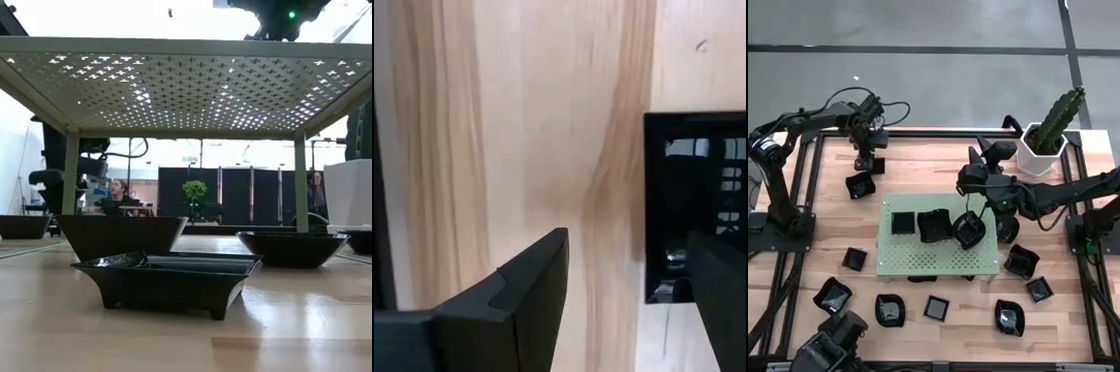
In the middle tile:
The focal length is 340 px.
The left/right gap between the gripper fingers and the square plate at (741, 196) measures 1.5 inches to the right.
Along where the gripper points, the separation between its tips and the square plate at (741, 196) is 0.5 inches.
